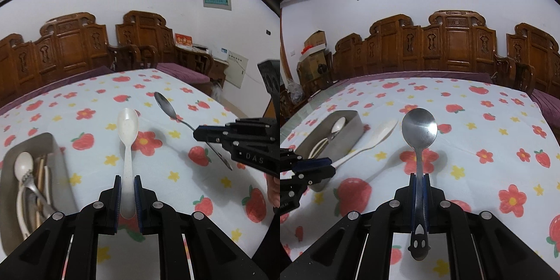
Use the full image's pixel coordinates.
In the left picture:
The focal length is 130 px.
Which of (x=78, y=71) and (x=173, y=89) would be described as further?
(x=78, y=71)

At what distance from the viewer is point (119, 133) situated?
18.1 cm

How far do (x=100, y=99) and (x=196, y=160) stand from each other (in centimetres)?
32.1

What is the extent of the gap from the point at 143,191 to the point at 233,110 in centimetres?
188.9

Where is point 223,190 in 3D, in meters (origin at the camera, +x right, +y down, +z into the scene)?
(0.153, 0.088, 0.191)

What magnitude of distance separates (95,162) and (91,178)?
3.5cm

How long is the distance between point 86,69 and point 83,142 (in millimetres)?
1049

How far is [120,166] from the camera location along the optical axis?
22.1cm

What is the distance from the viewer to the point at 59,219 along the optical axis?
0.055 meters

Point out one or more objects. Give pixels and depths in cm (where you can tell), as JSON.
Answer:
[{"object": "white plastic spoon", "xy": [128, 129], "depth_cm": 18.3}, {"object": "grey tray", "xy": [59, 155]}]

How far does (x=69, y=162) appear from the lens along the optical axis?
219mm

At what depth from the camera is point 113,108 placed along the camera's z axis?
35.0 centimetres

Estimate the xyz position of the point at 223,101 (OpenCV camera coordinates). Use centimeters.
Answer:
(118.1, -54.5, 153.4)

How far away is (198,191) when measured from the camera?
19.1 centimetres

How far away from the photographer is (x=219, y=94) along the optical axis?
147.3 cm

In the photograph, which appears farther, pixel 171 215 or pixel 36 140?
pixel 36 140

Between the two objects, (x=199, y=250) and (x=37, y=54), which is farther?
(x=37, y=54)

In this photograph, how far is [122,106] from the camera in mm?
360
